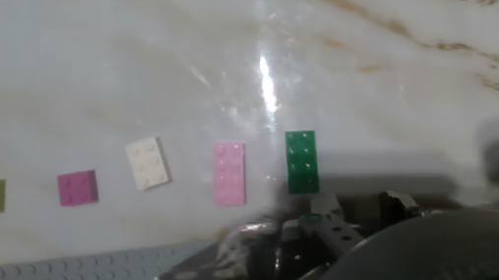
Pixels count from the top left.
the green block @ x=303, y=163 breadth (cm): 1.6
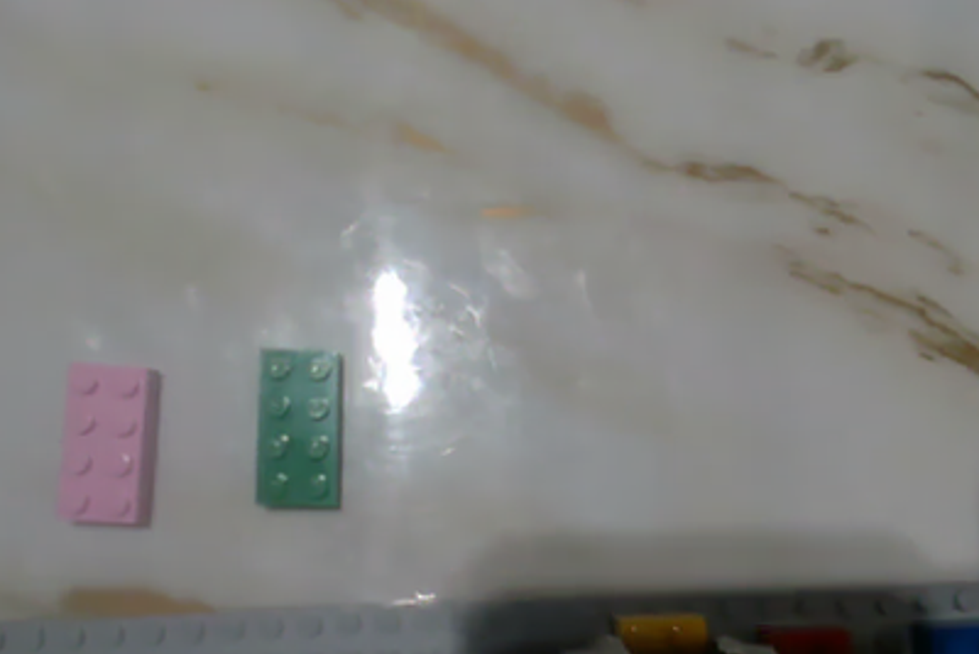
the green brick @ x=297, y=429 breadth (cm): 1.7
